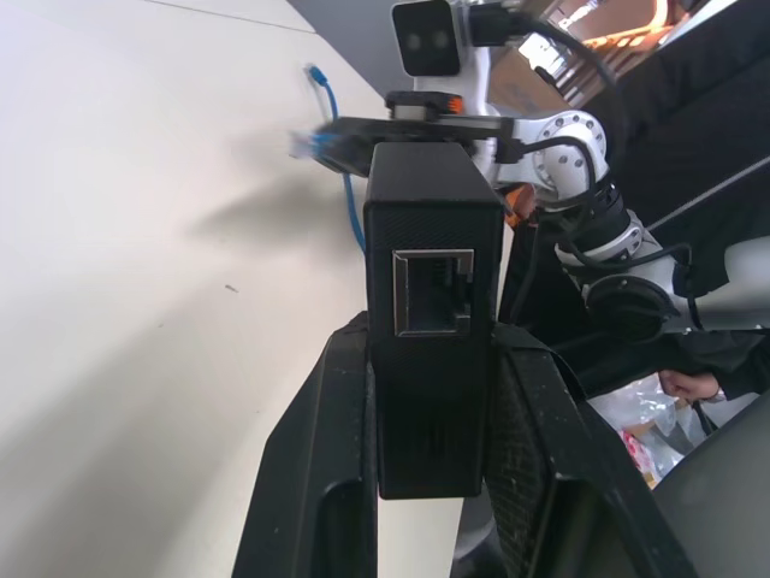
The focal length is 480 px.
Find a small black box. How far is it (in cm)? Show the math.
Pixel: (431, 210)
Endpoints: (369, 320), (493, 320)
Span in pixels = 493 − 369 = 124 px
Physical span ≈ 2.0 cm
Depth = focal length × physical span ÷ span in pixels = 480 × 2.0 ÷ 124 = 7.7 cm
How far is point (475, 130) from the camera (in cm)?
27.6
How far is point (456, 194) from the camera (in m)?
0.08
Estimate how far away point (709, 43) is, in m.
0.83
